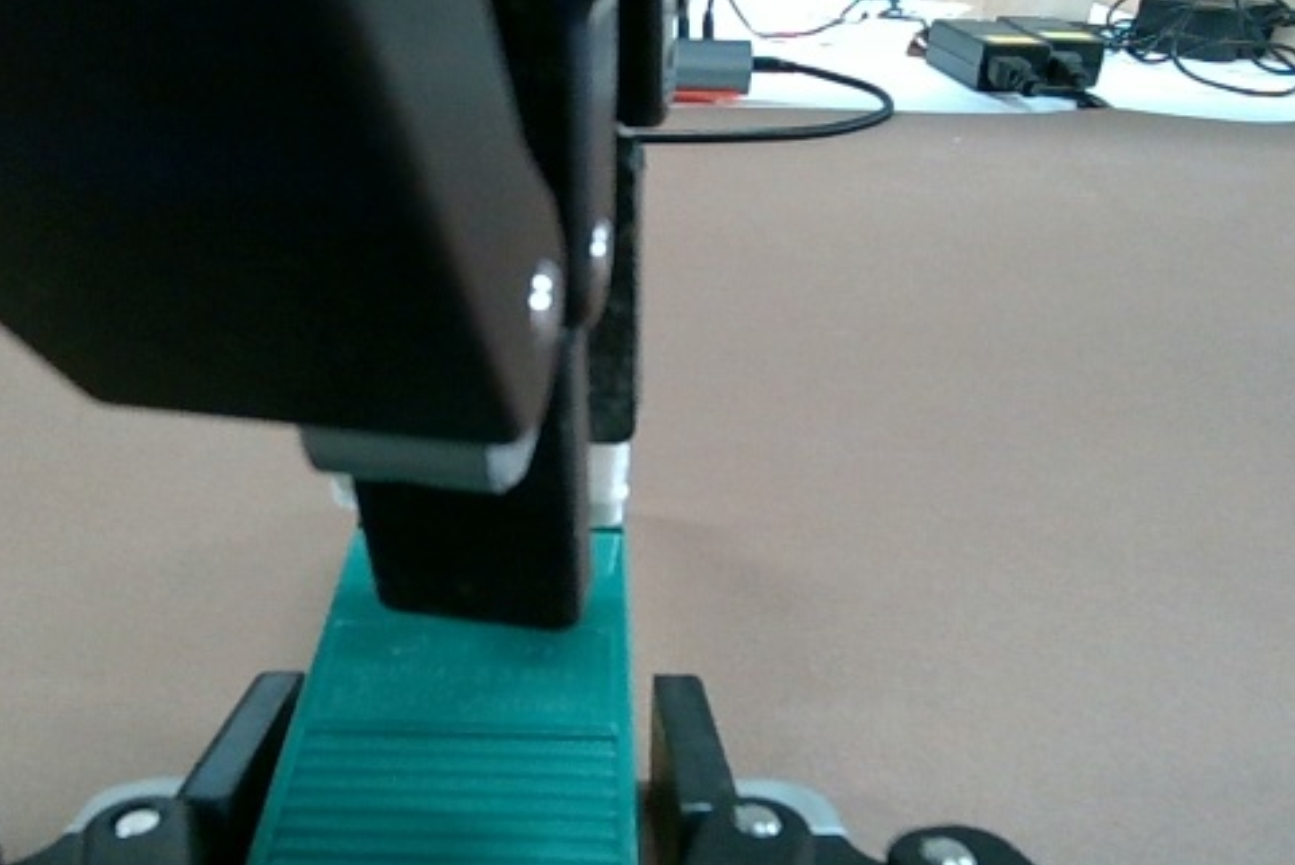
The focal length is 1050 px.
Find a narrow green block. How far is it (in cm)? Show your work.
Pixel: (453, 790)
Edges: (275, 777), (633, 767)
Size in pixels = √((633 − 275)² + (777 − 767)²) = 358 px
True size ≈ 4.3 cm
Depth = focal length × true size ÷ size in pixels = 1050 × 4.3 ÷ 358 = 12.6 cm
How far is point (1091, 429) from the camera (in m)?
0.263
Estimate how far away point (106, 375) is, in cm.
7.9
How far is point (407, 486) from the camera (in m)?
0.125
